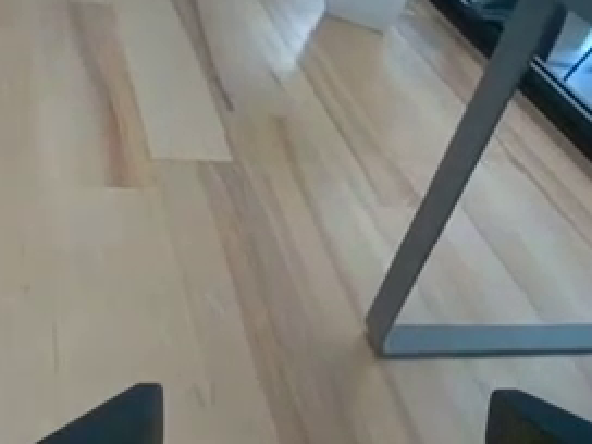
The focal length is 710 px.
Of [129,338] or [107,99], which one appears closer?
[129,338]

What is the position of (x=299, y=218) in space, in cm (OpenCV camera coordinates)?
(0.1, -0.1, 33.2)

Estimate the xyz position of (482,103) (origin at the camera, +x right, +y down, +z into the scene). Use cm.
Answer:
(5.4, -3.4, 21.6)

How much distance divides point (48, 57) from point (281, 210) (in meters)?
0.162

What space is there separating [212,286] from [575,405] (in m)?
0.151

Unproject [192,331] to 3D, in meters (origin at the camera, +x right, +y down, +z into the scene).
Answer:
(-0.038, 0.040, 0.256)

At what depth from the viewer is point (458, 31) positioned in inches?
24.09

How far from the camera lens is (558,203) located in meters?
0.413

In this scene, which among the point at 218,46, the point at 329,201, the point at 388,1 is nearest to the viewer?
the point at 329,201

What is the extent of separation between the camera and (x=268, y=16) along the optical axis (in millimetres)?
526

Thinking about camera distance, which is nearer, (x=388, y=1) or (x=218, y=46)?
(x=218, y=46)

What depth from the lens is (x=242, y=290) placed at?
28.1cm

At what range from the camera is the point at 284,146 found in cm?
38.0

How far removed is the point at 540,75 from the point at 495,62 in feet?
1.119

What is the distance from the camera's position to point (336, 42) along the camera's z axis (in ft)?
1.711

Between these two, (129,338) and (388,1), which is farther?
(388,1)

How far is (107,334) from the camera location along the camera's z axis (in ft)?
0.802

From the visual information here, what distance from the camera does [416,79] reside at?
1.653 feet

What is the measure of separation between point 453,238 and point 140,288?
16.3 cm

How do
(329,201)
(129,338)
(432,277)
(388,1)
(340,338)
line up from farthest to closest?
(388,1) > (329,201) > (432,277) > (340,338) > (129,338)

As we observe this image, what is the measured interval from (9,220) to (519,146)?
1.039 ft

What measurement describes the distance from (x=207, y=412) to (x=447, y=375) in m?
0.098

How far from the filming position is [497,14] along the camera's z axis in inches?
23.50
